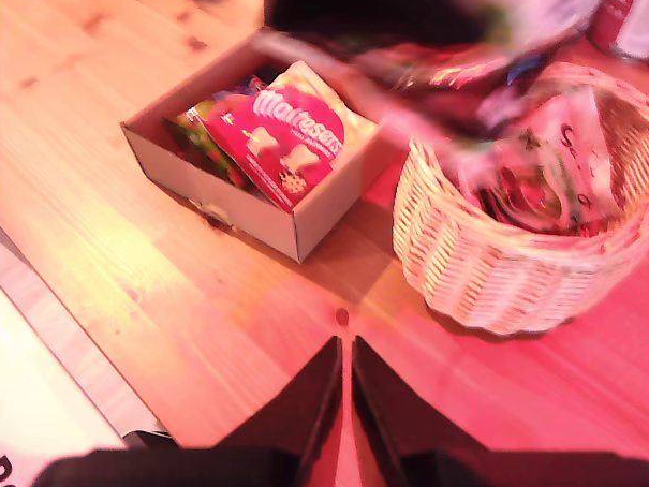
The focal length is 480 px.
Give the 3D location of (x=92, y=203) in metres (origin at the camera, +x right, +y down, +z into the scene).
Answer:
(-0.223, -0.039, 0.477)

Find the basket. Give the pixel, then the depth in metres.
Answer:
(503, 268), 0.296 metres

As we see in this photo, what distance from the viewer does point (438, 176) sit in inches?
12.25

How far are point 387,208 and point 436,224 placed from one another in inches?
5.82

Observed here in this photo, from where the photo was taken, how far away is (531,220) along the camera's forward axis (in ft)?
1.323

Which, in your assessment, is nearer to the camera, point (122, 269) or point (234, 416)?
point (234, 416)

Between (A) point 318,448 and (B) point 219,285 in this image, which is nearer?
(A) point 318,448

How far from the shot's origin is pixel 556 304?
0.314m

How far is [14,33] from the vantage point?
66.8cm

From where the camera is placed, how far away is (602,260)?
0.904ft

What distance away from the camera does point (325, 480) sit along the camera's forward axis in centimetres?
9.7

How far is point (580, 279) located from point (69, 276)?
0.398 m

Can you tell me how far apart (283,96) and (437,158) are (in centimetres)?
21.7

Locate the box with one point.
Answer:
[214,171]

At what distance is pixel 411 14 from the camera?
0.200 m

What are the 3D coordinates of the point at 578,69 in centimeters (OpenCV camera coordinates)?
(20.3, -13.9, 38.6)

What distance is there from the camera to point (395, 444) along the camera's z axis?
0.258 ft

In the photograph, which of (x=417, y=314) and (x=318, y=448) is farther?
(x=417, y=314)

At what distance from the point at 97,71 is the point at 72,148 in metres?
0.140
